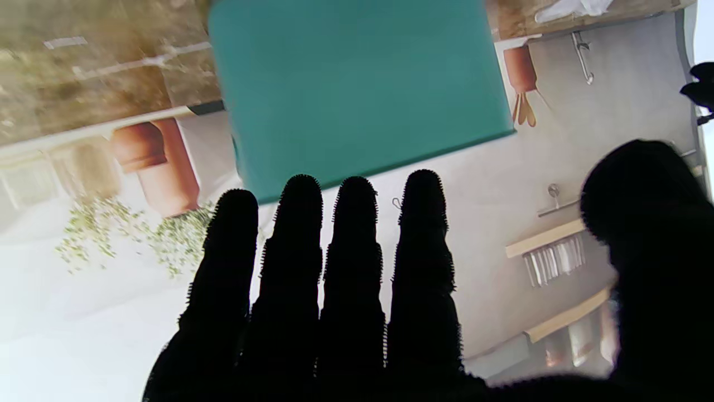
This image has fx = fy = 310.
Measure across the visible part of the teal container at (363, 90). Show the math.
Physical span: about 22.2 cm
Edges: (225, 105), (494, 48)
Span in pixels = sqrt((494 - 225)^2 + (105 - 48)^2) = 275 px
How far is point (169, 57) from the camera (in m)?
0.285
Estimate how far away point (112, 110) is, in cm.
39.1
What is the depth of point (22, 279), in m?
0.471
